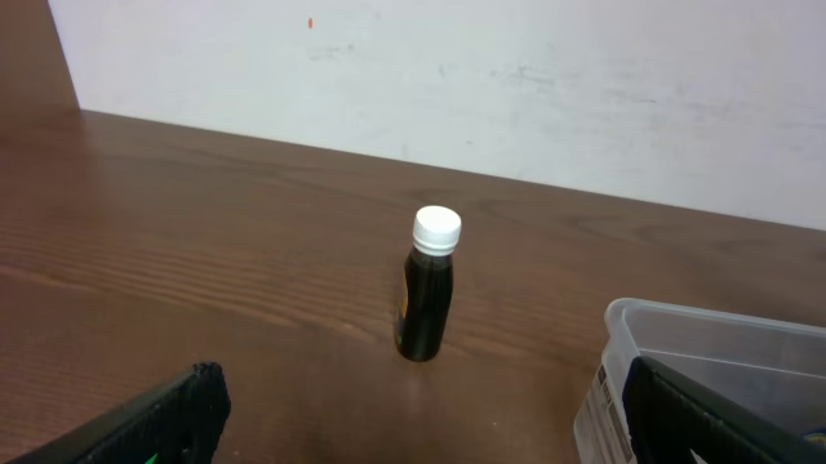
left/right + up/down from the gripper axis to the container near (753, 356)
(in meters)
0.20 m to the right / 0.10 m down
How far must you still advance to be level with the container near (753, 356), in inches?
5 in
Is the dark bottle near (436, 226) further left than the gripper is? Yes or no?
no
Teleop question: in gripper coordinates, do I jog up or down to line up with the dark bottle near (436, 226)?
down
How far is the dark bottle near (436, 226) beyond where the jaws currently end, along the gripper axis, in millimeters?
164 mm
